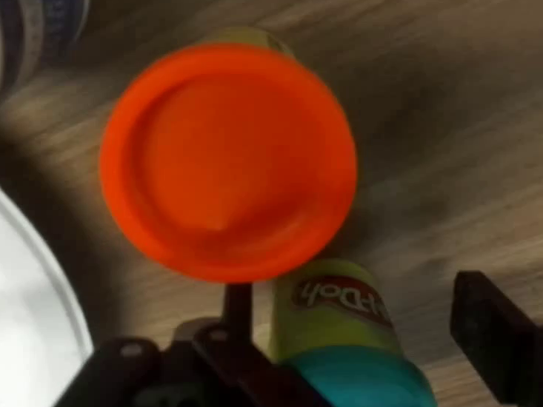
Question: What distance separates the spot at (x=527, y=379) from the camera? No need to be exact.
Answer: about 11 cm

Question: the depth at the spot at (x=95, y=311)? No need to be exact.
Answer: about 20 cm

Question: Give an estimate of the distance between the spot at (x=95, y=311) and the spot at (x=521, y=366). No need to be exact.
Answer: about 14 cm

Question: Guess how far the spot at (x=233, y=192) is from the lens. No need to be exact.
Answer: about 11 cm

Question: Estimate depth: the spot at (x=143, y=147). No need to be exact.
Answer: about 11 cm

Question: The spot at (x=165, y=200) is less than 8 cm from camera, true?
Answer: no

